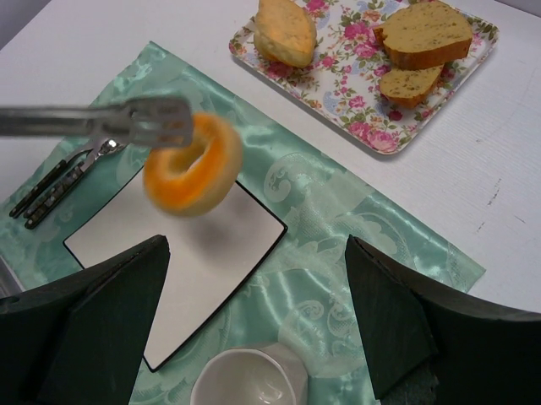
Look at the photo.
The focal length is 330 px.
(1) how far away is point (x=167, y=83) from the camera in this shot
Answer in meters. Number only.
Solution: 0.493
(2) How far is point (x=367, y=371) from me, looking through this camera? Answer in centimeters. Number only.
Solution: 32.3
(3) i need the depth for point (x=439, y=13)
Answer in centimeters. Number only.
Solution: 38.0
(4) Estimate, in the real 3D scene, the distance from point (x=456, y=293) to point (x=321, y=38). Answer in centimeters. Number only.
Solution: 45.0
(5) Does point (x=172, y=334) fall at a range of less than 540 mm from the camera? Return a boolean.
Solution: True
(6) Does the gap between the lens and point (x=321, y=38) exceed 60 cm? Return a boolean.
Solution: False
